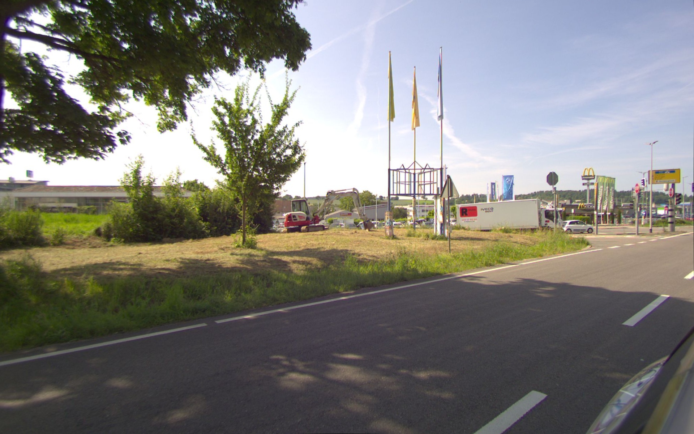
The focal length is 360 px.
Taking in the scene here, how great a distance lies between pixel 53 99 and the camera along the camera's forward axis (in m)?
6.21

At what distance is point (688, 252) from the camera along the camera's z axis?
48.7ft

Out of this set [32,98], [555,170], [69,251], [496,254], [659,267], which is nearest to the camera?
[32,98]

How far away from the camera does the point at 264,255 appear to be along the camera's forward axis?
472 inches

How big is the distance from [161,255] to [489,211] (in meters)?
31.2

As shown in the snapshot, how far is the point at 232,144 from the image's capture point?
1403cm

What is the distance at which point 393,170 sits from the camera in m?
23.2

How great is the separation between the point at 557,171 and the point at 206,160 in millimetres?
23677

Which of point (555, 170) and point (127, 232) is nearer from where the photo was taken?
point (127, 232)

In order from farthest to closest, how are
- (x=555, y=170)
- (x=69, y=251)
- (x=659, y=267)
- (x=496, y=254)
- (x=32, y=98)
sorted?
(x=555, y=170), (x=69, y=251), (x=496, y=254), (x=659, y=267), (x=32, y=98)

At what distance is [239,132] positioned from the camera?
13894mm

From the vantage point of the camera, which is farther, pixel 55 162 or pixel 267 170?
pixel 267 170

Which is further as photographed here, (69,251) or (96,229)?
(96,229)

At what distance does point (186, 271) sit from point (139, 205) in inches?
571

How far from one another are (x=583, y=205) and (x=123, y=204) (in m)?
87.8

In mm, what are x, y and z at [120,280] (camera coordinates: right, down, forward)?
(-4514, 1325, 7288)

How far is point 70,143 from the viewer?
25.7 ft

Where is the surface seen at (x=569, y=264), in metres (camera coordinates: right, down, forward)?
(7.13, 1.56, 11.29)

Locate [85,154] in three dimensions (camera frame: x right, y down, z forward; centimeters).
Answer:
(-585, -128, 817)

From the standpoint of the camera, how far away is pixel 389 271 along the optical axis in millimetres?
8692

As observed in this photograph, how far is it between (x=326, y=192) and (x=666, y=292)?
2143cm

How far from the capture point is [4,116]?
23.6ft

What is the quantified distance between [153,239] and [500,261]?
1874cm
